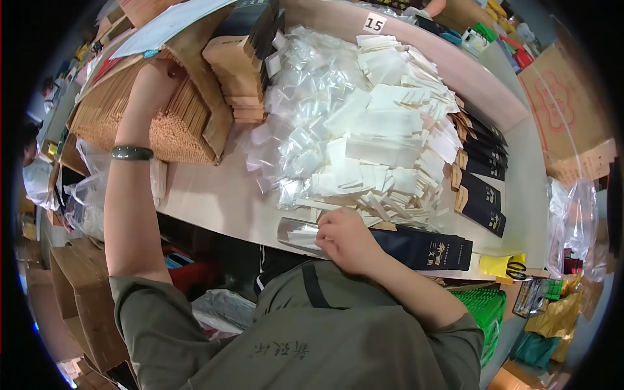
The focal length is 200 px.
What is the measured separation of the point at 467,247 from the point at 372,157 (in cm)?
34.0

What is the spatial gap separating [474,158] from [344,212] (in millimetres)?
501

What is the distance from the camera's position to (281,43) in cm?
34.9

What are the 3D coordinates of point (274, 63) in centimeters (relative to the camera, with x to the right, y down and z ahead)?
(-9.2, -30.8, 34.3)

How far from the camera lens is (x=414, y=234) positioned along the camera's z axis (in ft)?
1.257

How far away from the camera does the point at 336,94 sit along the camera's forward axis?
15.53 inches

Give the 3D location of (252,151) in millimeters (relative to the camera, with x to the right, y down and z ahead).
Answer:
(-148, -126, 430)

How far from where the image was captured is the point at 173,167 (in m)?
0.426

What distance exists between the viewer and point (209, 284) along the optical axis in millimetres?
878

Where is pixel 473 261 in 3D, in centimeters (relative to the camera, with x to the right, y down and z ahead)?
(47.2, 16.5, 45.4)

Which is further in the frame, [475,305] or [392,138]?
[475,305]

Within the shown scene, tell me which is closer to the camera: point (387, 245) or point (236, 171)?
point (387, 245)

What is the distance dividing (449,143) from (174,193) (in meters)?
0.715

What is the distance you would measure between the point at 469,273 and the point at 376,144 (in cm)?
47.6

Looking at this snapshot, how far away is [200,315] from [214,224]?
1.258 ft

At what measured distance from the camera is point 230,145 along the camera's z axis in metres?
0.445

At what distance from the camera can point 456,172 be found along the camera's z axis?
0.469m

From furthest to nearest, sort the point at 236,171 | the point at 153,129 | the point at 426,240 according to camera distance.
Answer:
the point at 236,171 → the point at 426,240 → the point at 153,129

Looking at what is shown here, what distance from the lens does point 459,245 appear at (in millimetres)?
395

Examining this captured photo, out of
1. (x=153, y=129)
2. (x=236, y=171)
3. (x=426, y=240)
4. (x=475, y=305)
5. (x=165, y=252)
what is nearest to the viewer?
(x=153, y=129)

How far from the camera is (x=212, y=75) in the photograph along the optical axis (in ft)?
0.875

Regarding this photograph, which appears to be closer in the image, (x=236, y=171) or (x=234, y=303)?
(x=236, y=171)

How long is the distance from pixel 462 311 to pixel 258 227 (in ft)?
1.468
